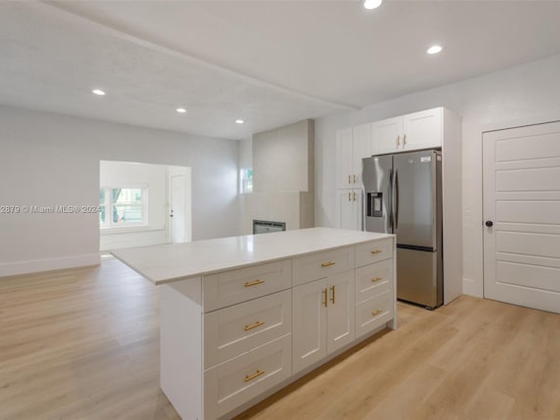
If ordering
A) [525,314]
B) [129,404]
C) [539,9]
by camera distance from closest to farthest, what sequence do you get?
[129,404] → [539,9] → [525,314]

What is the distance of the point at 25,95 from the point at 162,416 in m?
4.77

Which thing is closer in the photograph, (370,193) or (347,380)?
(347,380)

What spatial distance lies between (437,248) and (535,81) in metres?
2.07

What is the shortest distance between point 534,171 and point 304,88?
9.32ft

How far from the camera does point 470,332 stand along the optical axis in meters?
2.55

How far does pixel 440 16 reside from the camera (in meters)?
2.30

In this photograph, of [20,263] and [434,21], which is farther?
[20,263]

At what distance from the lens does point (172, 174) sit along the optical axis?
8.17 m

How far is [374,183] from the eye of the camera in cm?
361

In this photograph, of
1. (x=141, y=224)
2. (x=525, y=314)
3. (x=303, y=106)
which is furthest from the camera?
(x=141, y=224)

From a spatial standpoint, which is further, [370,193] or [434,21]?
[370,193]

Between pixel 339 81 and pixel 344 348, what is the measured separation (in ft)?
10.1

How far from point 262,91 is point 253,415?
3.61 meters

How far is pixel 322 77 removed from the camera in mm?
3534

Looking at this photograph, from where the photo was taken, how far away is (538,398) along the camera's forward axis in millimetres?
1693

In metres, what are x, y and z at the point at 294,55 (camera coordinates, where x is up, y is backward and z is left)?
(1.61, -3.00, -0.15)

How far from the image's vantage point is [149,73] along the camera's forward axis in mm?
3397

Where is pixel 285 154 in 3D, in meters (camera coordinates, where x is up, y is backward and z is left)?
(1.13, -5.82, -0.12)

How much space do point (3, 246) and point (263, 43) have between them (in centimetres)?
512

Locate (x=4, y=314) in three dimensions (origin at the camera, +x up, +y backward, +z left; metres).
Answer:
(-1.10, -3.16, 2.91)

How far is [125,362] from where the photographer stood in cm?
221

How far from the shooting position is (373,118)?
4.52 metres
